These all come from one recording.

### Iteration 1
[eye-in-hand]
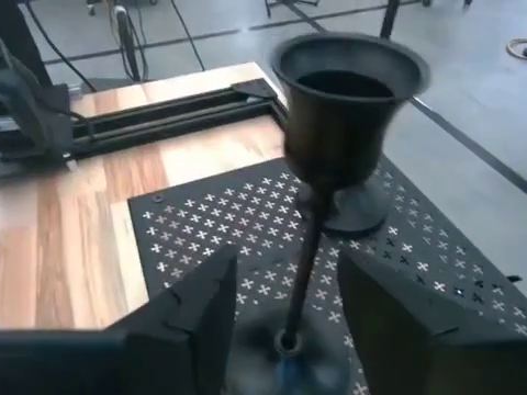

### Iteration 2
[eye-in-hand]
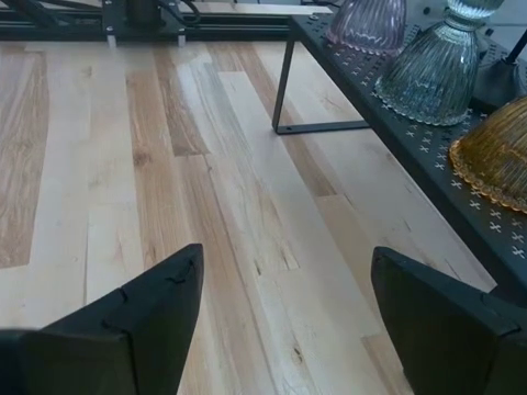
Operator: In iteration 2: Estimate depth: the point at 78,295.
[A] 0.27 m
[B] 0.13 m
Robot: A
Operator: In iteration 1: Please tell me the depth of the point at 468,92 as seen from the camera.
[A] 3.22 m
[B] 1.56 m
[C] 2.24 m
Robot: C
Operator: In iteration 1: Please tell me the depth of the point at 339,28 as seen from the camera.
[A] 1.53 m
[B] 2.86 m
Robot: B
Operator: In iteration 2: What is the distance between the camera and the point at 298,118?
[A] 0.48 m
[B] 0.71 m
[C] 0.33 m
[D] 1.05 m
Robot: A
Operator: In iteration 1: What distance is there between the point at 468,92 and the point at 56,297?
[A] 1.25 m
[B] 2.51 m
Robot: B
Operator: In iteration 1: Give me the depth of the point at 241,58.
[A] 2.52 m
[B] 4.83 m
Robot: A
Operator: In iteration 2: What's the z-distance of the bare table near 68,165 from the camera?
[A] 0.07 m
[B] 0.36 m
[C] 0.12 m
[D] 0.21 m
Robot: B
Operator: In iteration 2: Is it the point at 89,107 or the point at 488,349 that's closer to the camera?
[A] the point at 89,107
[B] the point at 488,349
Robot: B
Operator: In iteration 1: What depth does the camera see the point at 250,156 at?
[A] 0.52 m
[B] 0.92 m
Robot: A
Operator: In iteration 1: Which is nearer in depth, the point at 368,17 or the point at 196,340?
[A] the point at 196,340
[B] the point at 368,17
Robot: A
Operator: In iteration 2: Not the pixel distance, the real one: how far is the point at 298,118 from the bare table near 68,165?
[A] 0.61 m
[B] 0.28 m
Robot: B
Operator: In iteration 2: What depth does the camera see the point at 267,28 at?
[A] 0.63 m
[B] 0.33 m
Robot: A
